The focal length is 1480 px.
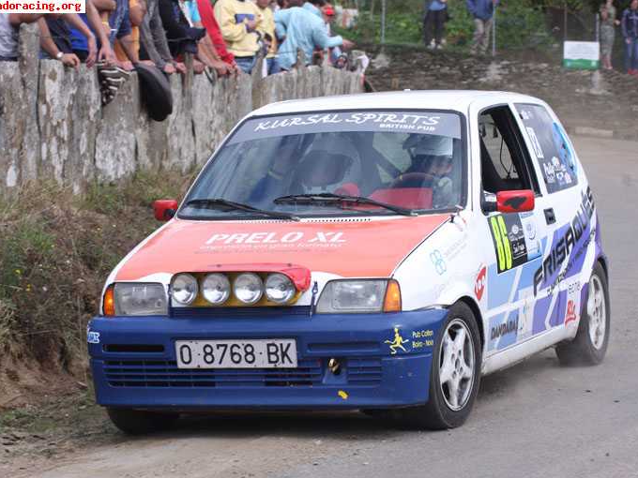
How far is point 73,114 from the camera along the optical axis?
38.3ft

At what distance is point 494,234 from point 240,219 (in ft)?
4.50

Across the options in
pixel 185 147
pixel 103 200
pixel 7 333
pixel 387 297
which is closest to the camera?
pixel 387 297

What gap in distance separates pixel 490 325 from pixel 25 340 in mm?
2936

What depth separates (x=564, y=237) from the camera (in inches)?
358

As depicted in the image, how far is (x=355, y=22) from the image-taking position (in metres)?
40.4

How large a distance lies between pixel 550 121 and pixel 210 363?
147 inches

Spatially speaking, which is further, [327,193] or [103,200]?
[103,200]

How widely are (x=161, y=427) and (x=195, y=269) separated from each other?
43.9 inches

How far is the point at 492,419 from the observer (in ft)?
24.9

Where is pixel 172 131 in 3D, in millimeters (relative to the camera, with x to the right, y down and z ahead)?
(-1395, -1021, 14078)

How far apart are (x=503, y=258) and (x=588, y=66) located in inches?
1141

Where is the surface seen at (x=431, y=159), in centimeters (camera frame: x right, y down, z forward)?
(61, -43, 809)

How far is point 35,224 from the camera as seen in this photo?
388 inches

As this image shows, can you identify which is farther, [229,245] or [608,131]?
[608,131]

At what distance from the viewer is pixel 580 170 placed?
10.1m

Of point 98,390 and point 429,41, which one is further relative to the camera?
point 429,41

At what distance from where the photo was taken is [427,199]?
7919mm

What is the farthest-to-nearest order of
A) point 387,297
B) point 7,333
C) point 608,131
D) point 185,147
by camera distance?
point 608,131 > point 185,147 > point 7,333 > point 387,297

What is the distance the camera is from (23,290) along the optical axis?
8995mm

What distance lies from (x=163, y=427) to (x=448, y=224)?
1.84 metres

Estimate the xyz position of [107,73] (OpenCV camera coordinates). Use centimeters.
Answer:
(-173, -135, 1209)

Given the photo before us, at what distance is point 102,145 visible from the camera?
40.3ft
